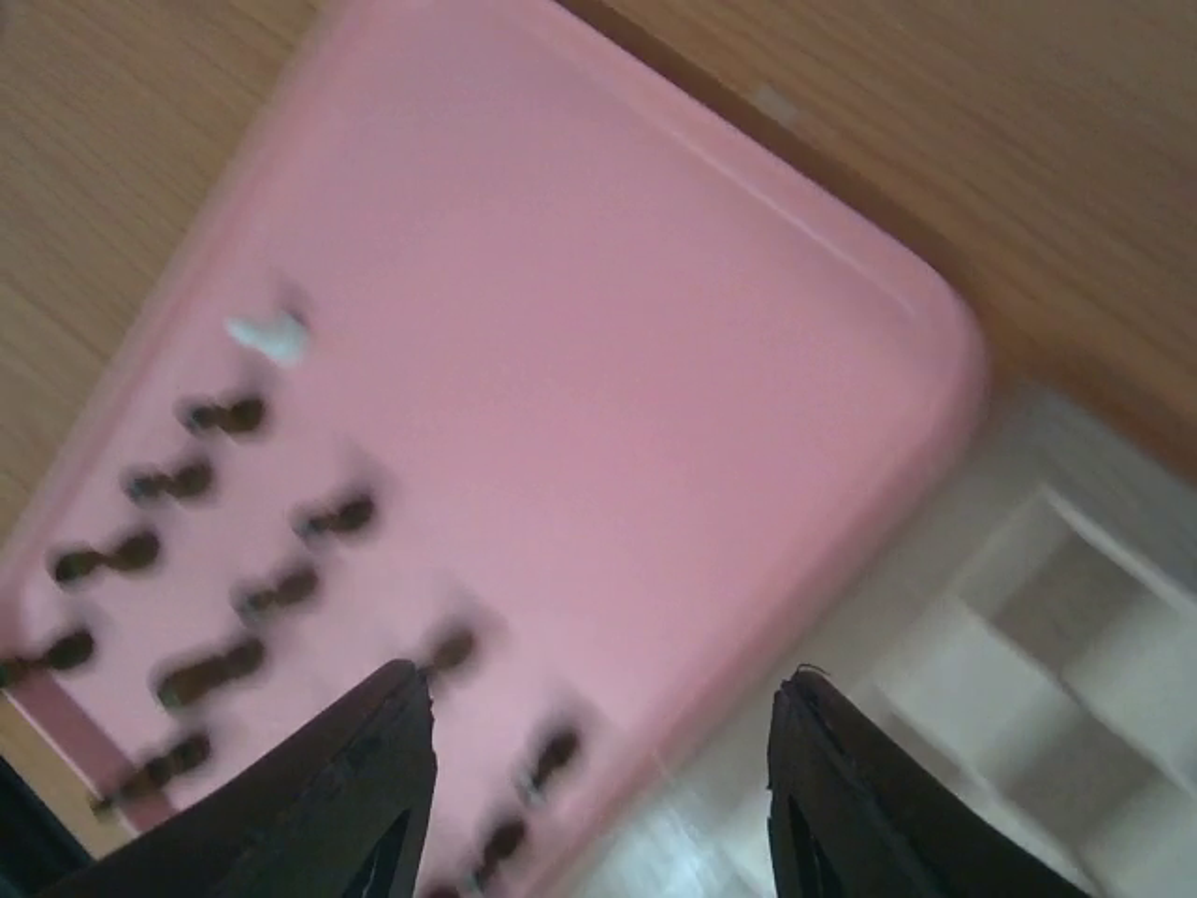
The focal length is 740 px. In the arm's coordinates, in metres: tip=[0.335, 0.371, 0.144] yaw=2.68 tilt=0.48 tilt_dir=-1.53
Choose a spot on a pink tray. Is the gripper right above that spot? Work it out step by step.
Pink tray: pixel (646, 388)
Spot straight below the gripper: (712, 554)
Gap right in the picture ≈ -0.020 m
Gap up in the picture ≈ 0.048 m
Picture right, in the arm's axes = (cos(yaw), sin(yaw)) = (cos(2.68), sin(2.68)) = (-0.895, 0.445)
Picture up, in the arm's axes = (-sin(yaw), cos(yaw)) = (-0.445, -0.895)
Move = gap right × picture right + gap up × picture up = -0.020 × (-0.895, 0.445) + 0.048 × (-0.445, -0.895) = (-0.003, -0.052) m
Goal = tip + move = (0.335, 0.371) + (-0.003, -0.052) = (0.332, 0.319) m
Length of the move = √((-0.003)² + (-0.052)²) = 0.052 m
Lined up (within 0.02 m)? 0.052 ≥ 0.02, so no
